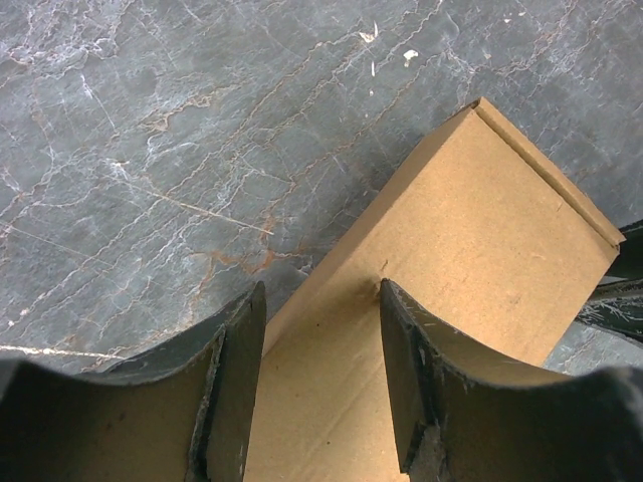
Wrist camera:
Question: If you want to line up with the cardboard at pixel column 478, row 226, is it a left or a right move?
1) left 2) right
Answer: 2

